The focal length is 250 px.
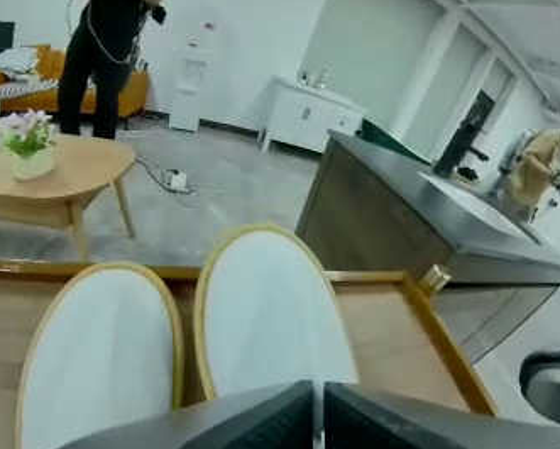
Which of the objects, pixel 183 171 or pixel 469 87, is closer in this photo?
pixel 183 171

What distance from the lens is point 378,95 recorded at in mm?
3111

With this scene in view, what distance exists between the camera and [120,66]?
128.6 cm

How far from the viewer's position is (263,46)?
2555 mm

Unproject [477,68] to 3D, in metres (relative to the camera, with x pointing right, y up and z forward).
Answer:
(2.827, 2.458, 2.917)

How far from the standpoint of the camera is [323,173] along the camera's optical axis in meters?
0.65

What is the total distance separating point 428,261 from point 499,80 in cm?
495.0

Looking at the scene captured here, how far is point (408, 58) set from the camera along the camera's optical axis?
285.0 centimetres

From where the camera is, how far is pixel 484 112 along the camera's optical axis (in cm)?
338.1

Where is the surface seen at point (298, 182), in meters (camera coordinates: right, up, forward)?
(0.166, 0.390, 2.346)

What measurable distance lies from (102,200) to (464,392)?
66.95 inches

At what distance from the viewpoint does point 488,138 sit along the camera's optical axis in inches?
135.84

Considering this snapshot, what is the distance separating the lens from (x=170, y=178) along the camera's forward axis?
5.543 ft

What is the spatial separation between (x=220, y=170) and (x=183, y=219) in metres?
0.78

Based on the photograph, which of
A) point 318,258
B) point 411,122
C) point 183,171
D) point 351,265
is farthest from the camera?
point 411,122

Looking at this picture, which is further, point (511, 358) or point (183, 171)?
point (183, 171)

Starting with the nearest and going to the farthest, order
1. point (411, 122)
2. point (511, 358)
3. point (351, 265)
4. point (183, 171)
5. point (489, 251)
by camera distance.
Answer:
point (489, 251) < point (351, 265) < point (511, 358) < point (183, 171) < point (411, 122)

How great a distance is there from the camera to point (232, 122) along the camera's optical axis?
2.99 meters

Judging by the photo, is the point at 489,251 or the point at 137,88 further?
the point at 137,88

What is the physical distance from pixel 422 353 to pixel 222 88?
10.256 ft

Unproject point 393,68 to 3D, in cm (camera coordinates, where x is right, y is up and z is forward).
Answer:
(139.5, 207.0, 292.3)

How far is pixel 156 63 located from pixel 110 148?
2.25 metres

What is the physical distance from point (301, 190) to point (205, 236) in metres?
1.08
